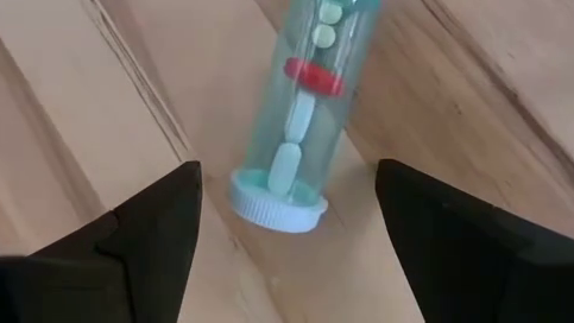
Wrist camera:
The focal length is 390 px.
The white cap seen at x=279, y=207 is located 1.5 centimetres from the end effector's fingertips.
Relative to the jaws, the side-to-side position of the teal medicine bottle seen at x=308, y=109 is 0.2 centimetres to the right.
